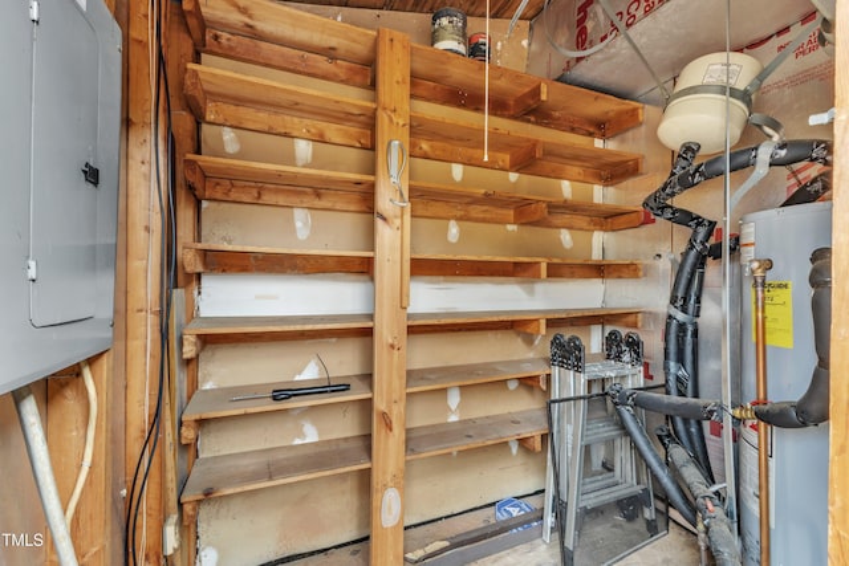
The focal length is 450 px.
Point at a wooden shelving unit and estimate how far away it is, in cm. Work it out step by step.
Position in the image: (423, 195)
Edge pixels: (189, 175), (642, 219)
Span in pixels = sqrt((642 - 189)**2 + (219 - 175)**2) = 455 px
Actual span ~ 173.4 cm
Distance from the camera = focal length * actual span / span in pixels = 450 * 173.4 / 455 = 171.5 cm
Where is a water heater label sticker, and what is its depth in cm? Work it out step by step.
Position in the image: (778, 313)
Edge pixels: (776, 281), (779, 346)
Span in pixels = sqrt((779 - 776)**2 + (346 - 281)**2) = 65 px
Actual span ~ 18.7 cm
Distance from the camera = focal length * actual span / span in pixels = 450 * 18.7 / 65 = 129.5 cm
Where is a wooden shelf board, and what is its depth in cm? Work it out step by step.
Position in the image: (366, 259)
Edge pixels: (183, 259), (641, 271)
Span in pixels = sqrt((641 - 183)**2 + (271 - 259)**2) = 458 px
Actual span ~ 176.7 cm
Distance from the camera = focal length * actual span / span in pixels = 450 * 176.7 / 458 = 173.6 cm
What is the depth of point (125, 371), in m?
1.198
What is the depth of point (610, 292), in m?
2.219
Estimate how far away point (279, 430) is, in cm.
170.7
